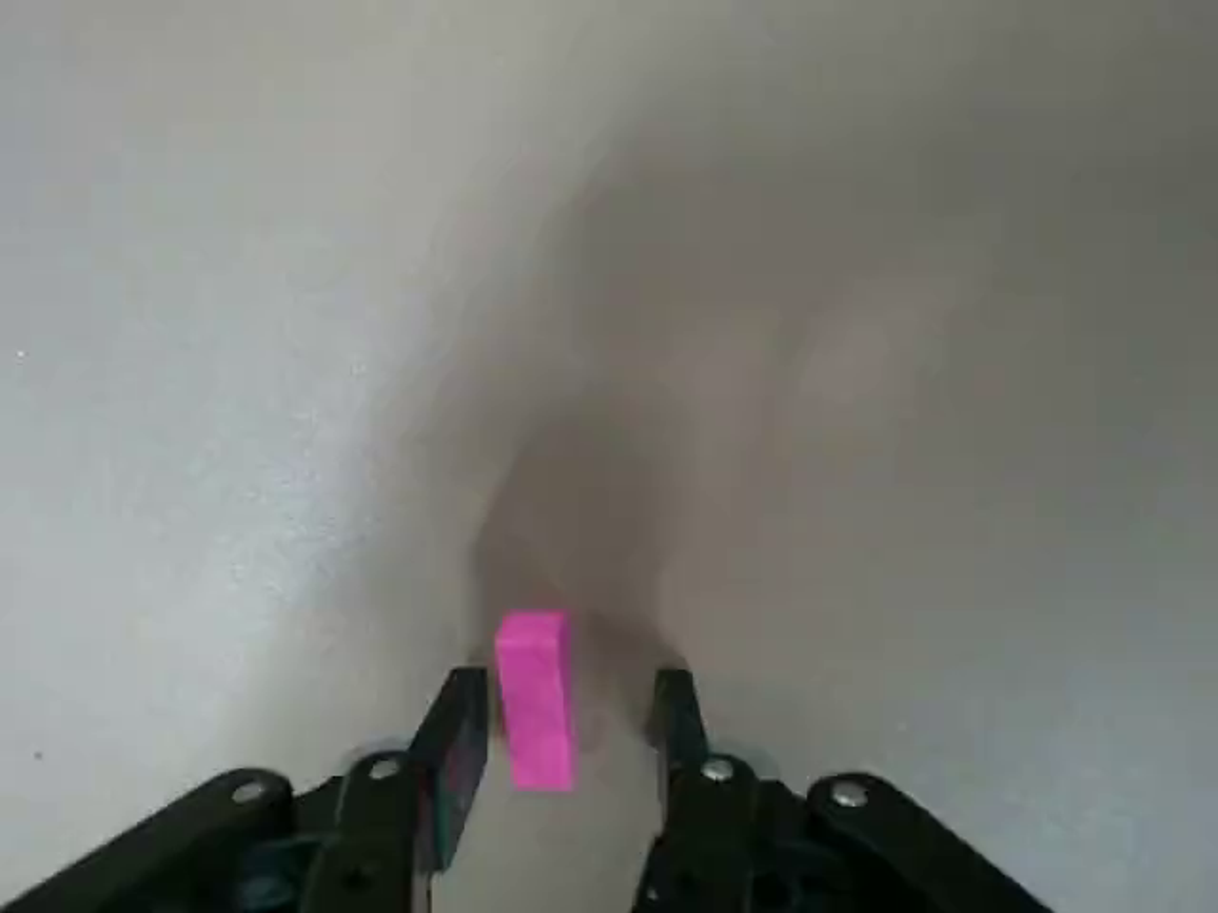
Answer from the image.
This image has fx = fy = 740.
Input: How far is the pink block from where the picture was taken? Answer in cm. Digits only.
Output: 14.3
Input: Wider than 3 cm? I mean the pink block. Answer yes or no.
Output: No.
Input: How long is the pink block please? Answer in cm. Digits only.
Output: 3.7
